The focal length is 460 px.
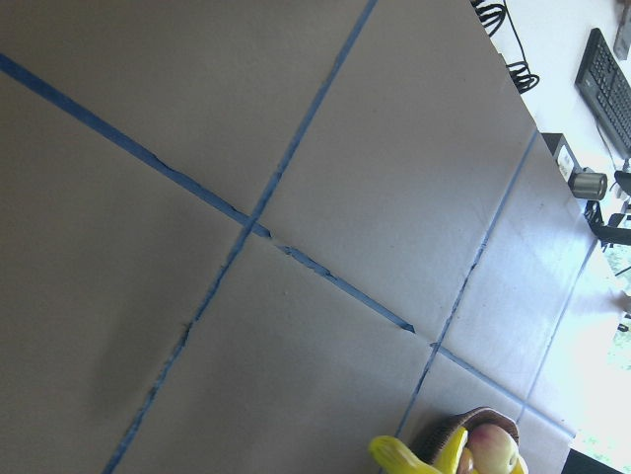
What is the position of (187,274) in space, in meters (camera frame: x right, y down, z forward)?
(-0.114, 0.030, 0.407)

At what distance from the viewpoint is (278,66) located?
1.406ft

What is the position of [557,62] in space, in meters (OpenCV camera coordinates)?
(0.506, -0.371, 0.958)

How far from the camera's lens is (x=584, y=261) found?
3.313 feet

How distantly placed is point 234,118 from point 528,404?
0.87 metres

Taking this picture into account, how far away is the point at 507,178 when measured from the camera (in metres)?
0.73

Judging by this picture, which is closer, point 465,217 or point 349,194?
point 349,194

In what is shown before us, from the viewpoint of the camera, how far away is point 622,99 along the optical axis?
120.8cm

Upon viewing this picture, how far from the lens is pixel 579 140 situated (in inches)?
43.36

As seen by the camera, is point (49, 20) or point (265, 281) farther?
point (265, 281)

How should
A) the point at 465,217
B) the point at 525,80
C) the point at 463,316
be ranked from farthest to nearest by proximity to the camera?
the point at 525,80
the point at 463,316
the point at 465,217

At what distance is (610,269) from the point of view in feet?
3.72

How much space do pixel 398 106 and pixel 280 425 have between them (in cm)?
39.1

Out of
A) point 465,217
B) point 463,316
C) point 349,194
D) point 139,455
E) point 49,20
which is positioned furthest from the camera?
point 463,316

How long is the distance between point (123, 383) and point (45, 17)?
283 millimetres

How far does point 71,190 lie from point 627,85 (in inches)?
54.77

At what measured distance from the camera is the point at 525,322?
0.87 metres

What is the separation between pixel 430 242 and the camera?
0.63 metres

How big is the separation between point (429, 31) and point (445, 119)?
112mm

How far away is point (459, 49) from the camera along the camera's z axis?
0.60m

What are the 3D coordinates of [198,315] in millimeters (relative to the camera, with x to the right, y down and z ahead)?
(-108, 70, 421)

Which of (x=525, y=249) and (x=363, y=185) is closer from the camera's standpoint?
(x=363, y=185)

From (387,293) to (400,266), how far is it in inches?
1.57
